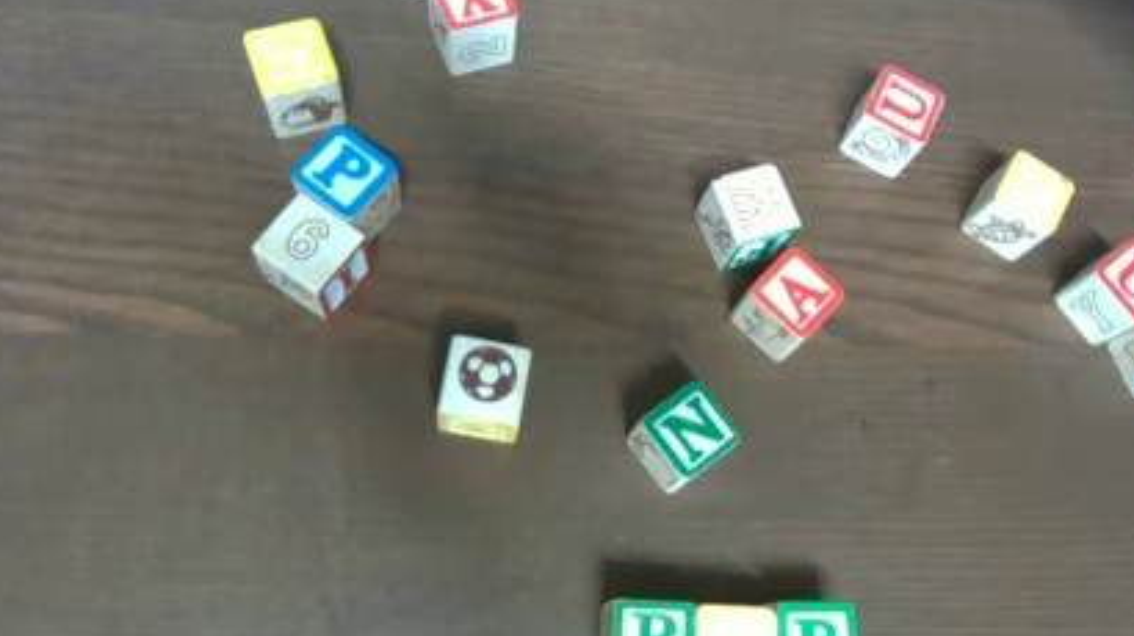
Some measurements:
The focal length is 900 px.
<question>Is the block near <289, 48> lost if only the right half of the frame is kept?
Options: yes | no</question>
<answer>yes</answer>
<question>If the photo were rotated a quarter turn clockwise, would the block near <289, 48> end up nearer the top or bottom?
Options: top | bottom</question>
<answer>top</answer>
